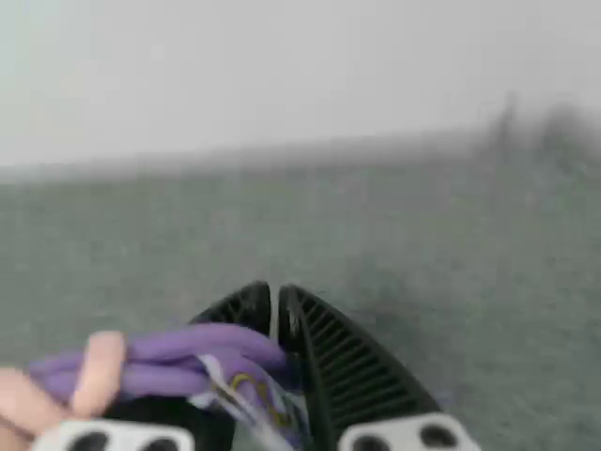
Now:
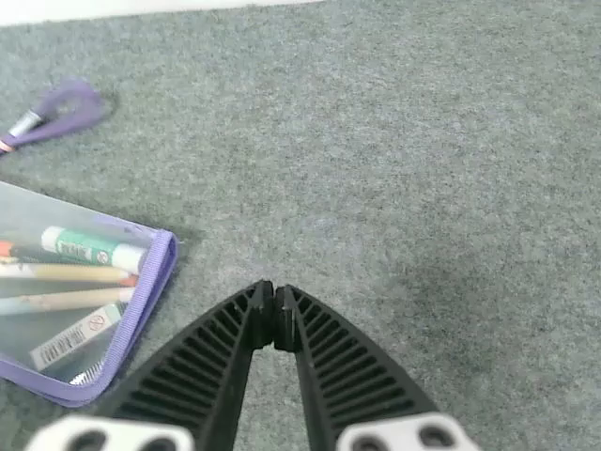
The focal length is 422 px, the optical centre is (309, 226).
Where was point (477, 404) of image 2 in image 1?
out of view
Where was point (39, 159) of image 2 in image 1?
out of view
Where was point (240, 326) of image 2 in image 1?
on the gripper
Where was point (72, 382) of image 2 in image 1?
out of view
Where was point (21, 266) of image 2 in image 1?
out of view
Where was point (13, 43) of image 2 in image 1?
out of view
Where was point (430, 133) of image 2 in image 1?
hidden
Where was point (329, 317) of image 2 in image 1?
on the gripper
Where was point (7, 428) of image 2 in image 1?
out of view
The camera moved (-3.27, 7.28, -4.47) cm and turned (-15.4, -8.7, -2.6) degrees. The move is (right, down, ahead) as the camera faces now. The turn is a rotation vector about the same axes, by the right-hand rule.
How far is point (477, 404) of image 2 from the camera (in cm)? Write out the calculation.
Match in image 1: out of view, so can't triangulate
Estimated depth ≈ 26.5 cm
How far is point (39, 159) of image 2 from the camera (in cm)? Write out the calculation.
Match in image 1: out of view, so can't triangulate
Estimated depth ≈ 36.0 cm
